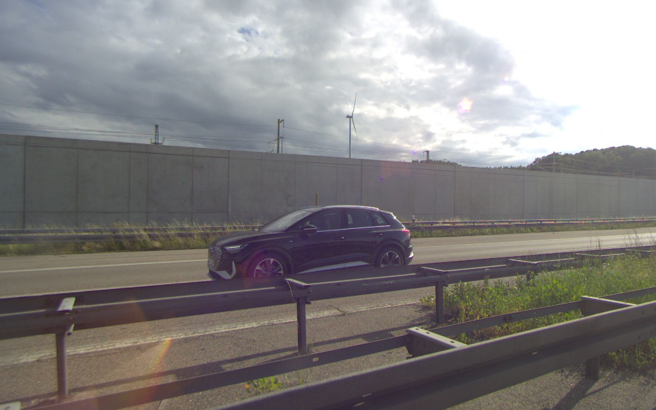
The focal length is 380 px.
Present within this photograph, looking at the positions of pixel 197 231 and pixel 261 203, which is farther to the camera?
pixel 261 203

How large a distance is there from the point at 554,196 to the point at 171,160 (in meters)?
39.3

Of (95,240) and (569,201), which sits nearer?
(95,240)

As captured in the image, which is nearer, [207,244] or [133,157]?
[207,244]

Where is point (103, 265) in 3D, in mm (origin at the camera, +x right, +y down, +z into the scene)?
(-5908, 1539, 10232)

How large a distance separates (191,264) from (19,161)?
14998 millimetres

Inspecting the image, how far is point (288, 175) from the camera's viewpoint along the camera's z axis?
2605cm

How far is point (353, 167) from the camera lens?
28524mm

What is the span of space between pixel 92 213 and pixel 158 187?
3494 mm

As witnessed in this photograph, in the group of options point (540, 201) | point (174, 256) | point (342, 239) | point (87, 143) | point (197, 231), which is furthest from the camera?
point (540, 201)

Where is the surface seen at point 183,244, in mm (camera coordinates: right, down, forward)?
(-6381, 1675, 16986)

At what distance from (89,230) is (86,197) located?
15.9ft

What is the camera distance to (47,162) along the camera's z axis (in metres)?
19.9

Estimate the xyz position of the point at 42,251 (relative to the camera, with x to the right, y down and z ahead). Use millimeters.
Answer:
(-10884, 1696, 14886)

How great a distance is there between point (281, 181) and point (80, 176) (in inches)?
442

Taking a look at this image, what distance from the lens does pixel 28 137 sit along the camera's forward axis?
64.1 ft

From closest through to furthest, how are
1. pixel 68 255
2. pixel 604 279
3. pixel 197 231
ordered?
pixel 604 279
pixel 68 255
pixel 197 231

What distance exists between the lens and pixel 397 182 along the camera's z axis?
100 ft

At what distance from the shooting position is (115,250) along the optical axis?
1470 cm

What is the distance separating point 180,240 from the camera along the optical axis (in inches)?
677

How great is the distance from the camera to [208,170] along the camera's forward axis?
23.7 m

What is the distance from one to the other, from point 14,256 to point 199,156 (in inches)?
458

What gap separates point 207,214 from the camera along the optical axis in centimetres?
2359
